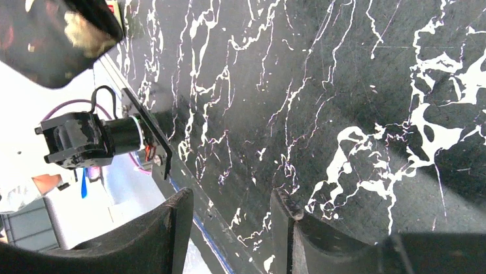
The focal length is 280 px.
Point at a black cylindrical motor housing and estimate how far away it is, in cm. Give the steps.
Position in the image: (123, 131)
Edge pixels: (120, 118), (128, 152)
Size in pixels = √((128 - 120)² + (152 - 118)²) = 35 px
Actual size ≈ 5.9 cm
Depth = focal length × actual size / size in pixels = 280 × 5.9 / 35 = 47.2 cm
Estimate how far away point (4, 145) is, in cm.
39.7
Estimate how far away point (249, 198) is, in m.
0.313
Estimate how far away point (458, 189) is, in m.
0.155
